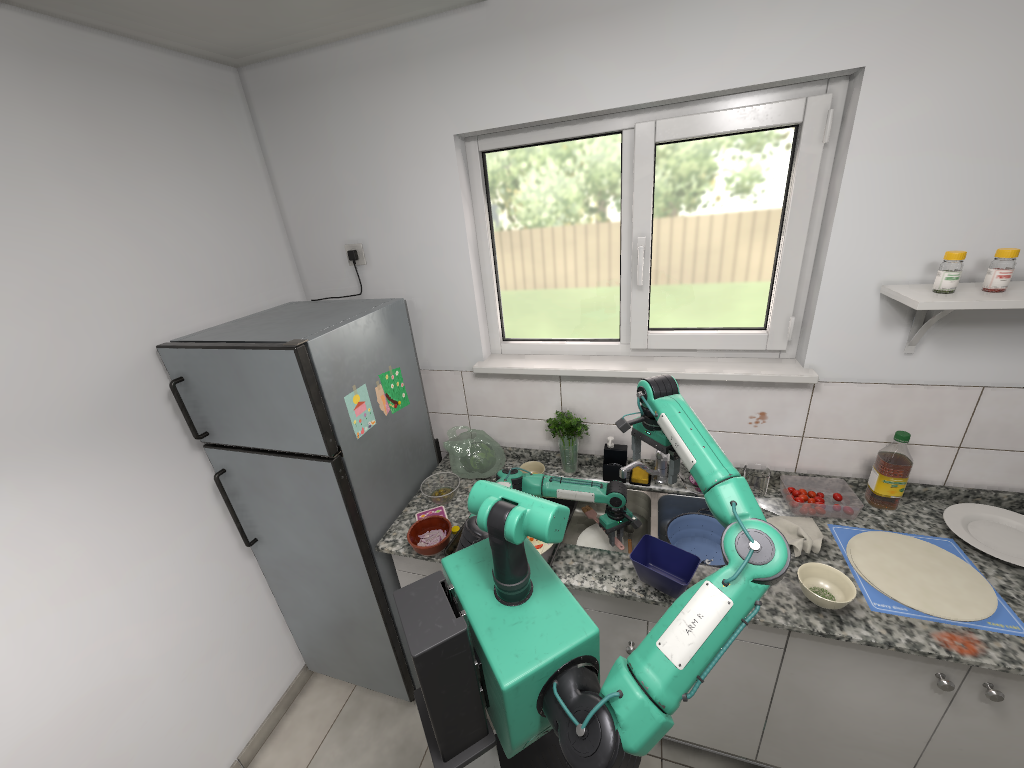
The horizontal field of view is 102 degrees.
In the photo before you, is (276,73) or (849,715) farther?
(276,73)

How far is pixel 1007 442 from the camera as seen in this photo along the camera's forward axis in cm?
127.7

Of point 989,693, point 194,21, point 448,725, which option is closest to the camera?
point 448,725

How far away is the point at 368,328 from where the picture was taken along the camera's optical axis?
1388mm

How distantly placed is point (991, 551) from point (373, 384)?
191.7cm

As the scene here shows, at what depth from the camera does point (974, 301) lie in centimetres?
100.1

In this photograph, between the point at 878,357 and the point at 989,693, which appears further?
the point at 878,357

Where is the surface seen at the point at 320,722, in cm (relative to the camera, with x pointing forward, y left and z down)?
(177.0, 82.3, 145.4)

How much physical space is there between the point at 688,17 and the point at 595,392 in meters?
1.145

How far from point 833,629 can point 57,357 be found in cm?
212.0

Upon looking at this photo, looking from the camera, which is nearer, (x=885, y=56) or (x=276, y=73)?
(x=885, y=56)

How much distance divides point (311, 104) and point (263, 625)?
2049mm

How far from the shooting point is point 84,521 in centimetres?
115.0

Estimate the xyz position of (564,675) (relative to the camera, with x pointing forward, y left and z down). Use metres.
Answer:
(0.716, -0.091, 0.506)

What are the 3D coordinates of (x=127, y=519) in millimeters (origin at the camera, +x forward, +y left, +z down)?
(1246, 1162, 410)

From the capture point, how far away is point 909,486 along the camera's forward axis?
4.595 ft

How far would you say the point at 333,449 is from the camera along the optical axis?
1253mm

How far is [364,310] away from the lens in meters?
1.441

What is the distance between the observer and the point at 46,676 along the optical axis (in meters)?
1.087

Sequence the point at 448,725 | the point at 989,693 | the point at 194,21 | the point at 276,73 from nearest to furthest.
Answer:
the point at 448,725 → the point at 989,693 → the point at 194,21 → the point at 276,73

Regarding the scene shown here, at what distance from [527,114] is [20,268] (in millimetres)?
1409

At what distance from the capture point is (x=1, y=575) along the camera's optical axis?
1004 mm

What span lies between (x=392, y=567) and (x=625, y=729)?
1.150 meters
